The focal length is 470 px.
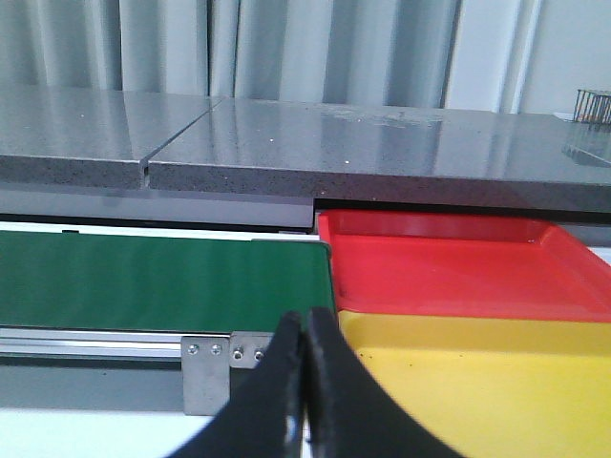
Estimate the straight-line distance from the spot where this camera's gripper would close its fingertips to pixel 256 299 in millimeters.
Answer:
256

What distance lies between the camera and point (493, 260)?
1.961ft

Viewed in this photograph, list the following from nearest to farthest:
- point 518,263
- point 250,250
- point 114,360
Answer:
1. point 114,360
2. point 250,250
3. point 518,263

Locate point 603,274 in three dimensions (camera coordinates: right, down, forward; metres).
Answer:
(0.328, 0.061, 0.517)

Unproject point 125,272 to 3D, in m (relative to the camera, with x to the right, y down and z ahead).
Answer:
(-0.148, 0.046, 0.396)

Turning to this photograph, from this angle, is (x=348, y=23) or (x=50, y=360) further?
(x=348, y=23)

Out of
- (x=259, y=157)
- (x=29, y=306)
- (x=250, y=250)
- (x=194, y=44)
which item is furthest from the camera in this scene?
(x=194, y=44)

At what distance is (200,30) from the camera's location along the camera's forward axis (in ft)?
3.72

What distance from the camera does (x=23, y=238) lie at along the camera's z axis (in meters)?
0.45

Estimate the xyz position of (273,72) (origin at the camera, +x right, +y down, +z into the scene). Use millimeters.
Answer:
(-75, -372, 1208)

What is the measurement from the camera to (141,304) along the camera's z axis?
352 mm

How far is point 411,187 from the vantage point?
0.61 metres

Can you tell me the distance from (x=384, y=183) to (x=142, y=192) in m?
0.32

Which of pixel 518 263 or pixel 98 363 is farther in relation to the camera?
pixel 518 263

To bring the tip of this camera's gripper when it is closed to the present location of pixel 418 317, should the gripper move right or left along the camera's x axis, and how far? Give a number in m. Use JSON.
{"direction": "right", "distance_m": 0.100}

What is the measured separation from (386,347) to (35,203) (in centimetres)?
50.6

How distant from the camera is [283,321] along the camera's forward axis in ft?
0.34

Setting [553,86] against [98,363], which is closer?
[98,363]

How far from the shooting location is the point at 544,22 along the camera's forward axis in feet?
3.64

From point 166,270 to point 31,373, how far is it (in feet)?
0.42

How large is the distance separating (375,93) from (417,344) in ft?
2.93

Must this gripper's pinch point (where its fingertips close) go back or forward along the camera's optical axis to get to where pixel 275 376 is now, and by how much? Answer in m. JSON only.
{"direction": "back", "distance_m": 0.034}

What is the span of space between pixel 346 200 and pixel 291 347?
0.56 m

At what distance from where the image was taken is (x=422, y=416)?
352mm

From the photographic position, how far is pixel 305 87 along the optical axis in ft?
3.95

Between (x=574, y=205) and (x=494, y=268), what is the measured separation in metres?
0.15

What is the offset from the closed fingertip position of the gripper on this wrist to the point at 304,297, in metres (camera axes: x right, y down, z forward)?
(-0.002, 0.031, 0.257)
